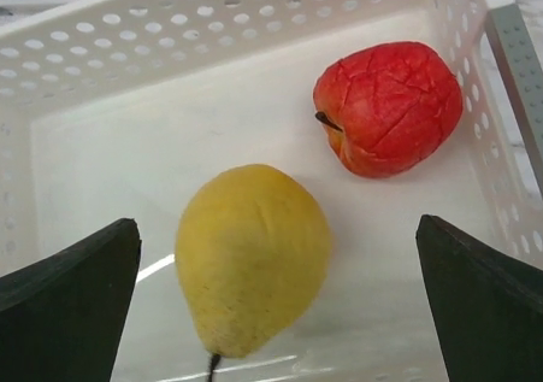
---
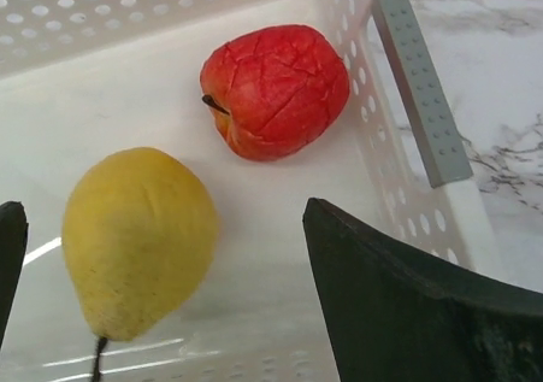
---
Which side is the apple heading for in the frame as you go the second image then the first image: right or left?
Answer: right
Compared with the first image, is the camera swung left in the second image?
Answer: no
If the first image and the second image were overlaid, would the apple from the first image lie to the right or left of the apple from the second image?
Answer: right
